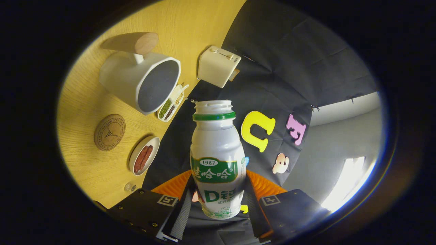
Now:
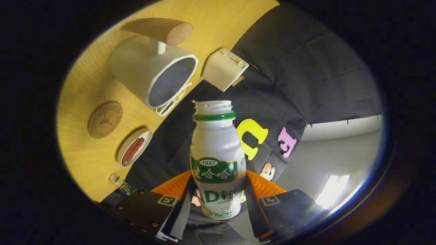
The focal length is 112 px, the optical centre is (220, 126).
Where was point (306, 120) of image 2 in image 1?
[311, 104]
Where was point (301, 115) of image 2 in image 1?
[306, 100]
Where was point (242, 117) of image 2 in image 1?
[246, 110]
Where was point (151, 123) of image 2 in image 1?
[156, 130]
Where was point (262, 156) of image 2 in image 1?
[273, 146]
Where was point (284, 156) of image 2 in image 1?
[296, 143]
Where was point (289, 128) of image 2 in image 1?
[296, 114]
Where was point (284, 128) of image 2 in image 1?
[291, 115]
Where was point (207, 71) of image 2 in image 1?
[202, 70]
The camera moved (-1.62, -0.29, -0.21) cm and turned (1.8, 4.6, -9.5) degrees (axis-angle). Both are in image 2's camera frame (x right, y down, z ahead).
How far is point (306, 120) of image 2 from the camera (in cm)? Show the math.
Same point in image 1: (311, 104)
Lens distortion: too large to triangulate
Estimated depth ≈ 129.7 cm
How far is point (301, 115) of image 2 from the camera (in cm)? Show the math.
Same point in image 1: (306, 100)
Lens distortion: too large to triangulate
Estimated depth ≈ 127.3 cm
